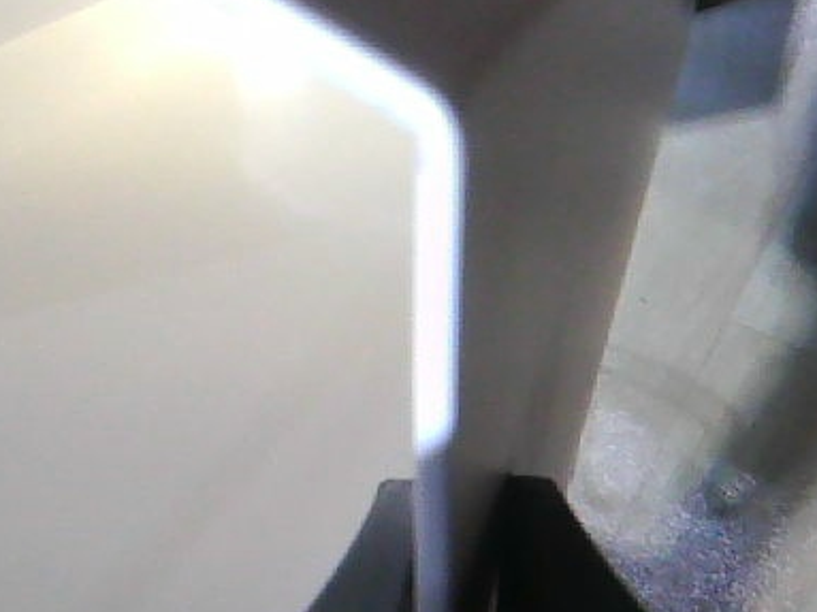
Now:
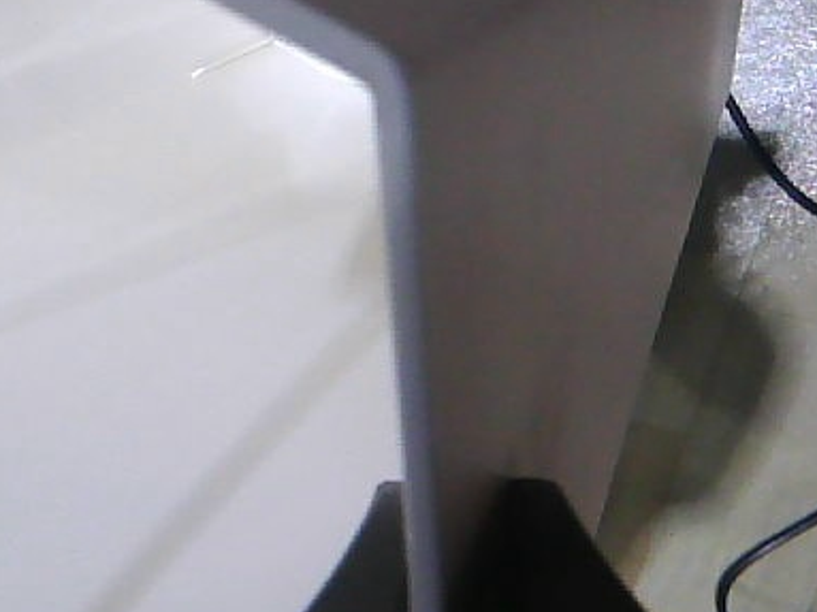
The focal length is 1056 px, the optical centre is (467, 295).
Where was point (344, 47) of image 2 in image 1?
moved
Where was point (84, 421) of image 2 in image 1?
[133, 592]
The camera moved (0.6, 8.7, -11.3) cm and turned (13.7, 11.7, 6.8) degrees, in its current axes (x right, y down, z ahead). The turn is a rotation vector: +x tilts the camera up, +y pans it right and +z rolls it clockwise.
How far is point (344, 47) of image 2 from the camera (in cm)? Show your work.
Same point in image 1: it moved, so can't triangulate
Depth ≈ 7.9 cm
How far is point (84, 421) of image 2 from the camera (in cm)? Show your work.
Same point in image 1: (133, 592)
Lens distortion: small
With the camera's turn undone = (133, 592) rotated by (-13.7, -11.7, -6.8) degrees = (-118, 999)
Parallax in y = 999 − 421 = 578 px
Pixels from centre = 999 − 295 = 704 px
Depth = (focal length × move down − pixels from centre × move ahead) / parallax = (1056 × 8.7 − 704 × (-11.3)) / 578 = (9187.2 − (-7955.2)) / 578 = 17142.4 / 578 = 29.7 cm
